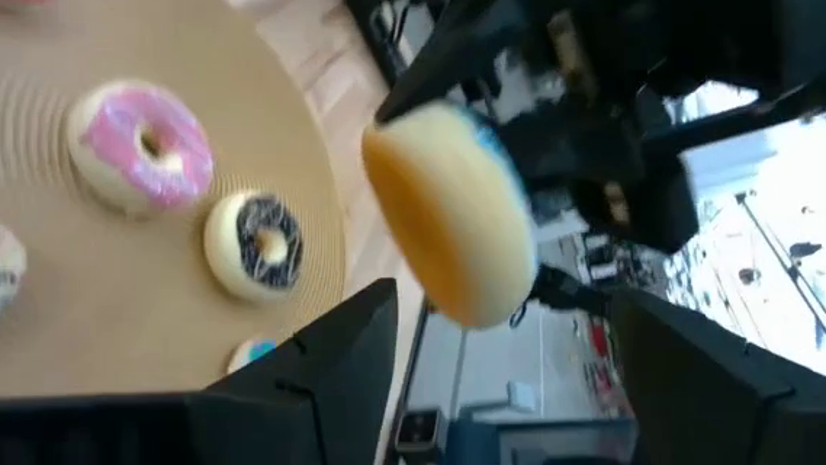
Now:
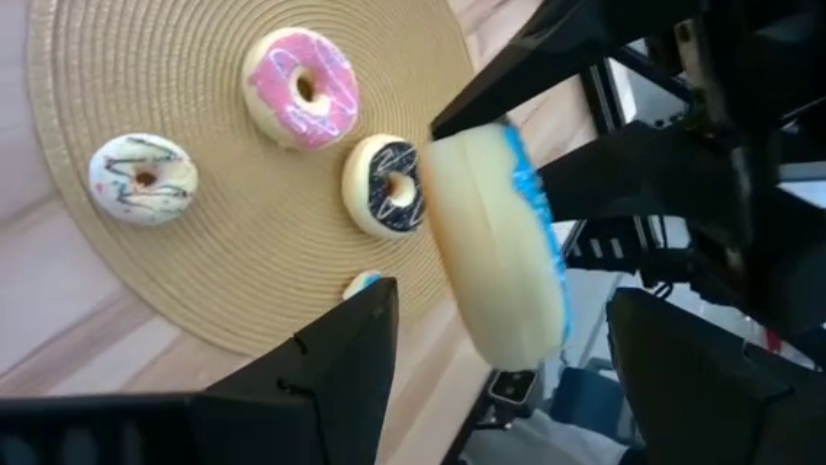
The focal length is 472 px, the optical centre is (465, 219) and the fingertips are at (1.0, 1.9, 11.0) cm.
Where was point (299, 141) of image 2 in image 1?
[153, 203]
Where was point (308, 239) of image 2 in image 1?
[172, 315]
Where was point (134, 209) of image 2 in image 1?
out of view
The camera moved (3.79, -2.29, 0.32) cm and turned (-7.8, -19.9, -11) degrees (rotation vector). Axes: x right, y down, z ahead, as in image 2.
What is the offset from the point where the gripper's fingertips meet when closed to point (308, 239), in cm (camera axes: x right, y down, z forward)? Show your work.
In image 1: (172, 315)
Lens distortion: small
Corrected for the turn = (172, 315) rotated by (7.8, 19.9, 11) degrees = (362, 206)
Parallax in x = 362 − 308 = 54 px
Pixels from centre = 362 − 465 = -103 px
Depth = (focal length × move right − pixels from centre × move ahead) / parallax = (472 × 3.79 − (-103) × 0.32) / 54 = (1788.88 − (-32.96)) / 54 = 1821.84 / 54 = 33.7 cm
Right of the camera = (x − centre x) × depth / focal length = (308 − 465) × 33.7 / 472 = -11.2 cm
Down from the camera = (y − centre y) × depth / focal length = (239 − 219) × 33.7 / 472 = 1.4 cm
From the fingertips = (right, down, depth) − fingertips = (-11.2, 1.4, 33.7) − (1.0, 1.9, 11.0) = (-12.2, -0.5, 22.7) cm
Would closing now pinch that exact spot? no
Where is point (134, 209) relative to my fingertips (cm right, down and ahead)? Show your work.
In image 1: out of view, so can't triangulate
Depth by eye ≈ 24.1 cm
Right of the camera ≈ -17.1 cm
Down from the camera ≈ -0.5 cm
From the fingertips = (right, down, depth) − fingertips = (-17.1, -0.5, 24.1) − (1.0, 1.9, 11.0) = (-18.1, -2.4, 13.1) cm
Would closing now pinch that exact spot? no
